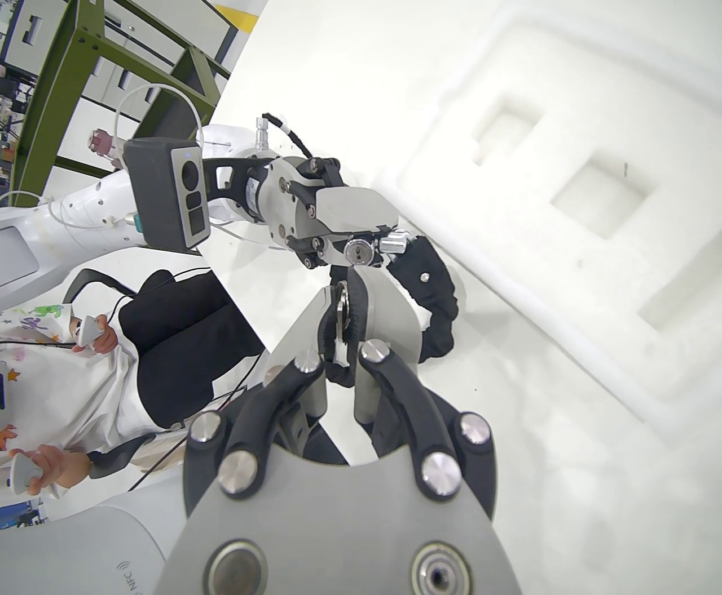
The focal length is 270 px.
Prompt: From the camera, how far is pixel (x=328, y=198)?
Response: 17.4 cm

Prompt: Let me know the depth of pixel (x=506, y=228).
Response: 21.4 cm

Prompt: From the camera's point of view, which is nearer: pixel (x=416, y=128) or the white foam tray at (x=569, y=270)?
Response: The white foam tray at (x=569, y=270)

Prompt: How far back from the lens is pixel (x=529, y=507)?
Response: 23.1 cm

